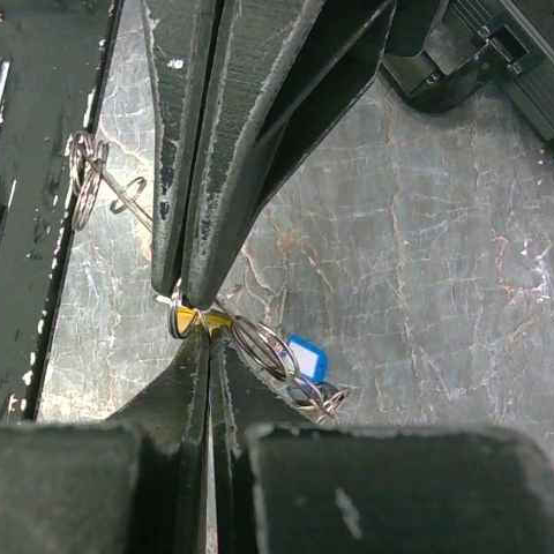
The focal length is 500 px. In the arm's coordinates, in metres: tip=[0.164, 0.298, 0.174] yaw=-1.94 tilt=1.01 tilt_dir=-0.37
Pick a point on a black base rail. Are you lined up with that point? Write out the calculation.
Black base rail: pixel (35, 114)
Spot straight below the gripper: (215, 338)
Error right in the picture: about -0.120 m
Error up in the picture: about 0.149 m
Picture right, in the arm's axes = (cos(yaw), sin(yaw)) = (cos(-1.94), sin(-1.94)) = (-0.361, -0.933)
Picture up, in the arm's axes = (-sin(yaw), cos(yaw)) = (0.933, -0.361)
Move = error right * picture right + error up * picture up = -0.120 * (-0.361, -0.933) + 0.149 * (0.933, -0.361) = (0.182, 0.058) m
New position = tip + move = (0.164, 0.298) + (0.182, 0.058) = (0.346, 0.356) m
Distance to move = sqrt(0.182^2 + 0.058^2) = 0.191 m
Lined up (within 0.02 m)? 0.191 >= 0.02, so no
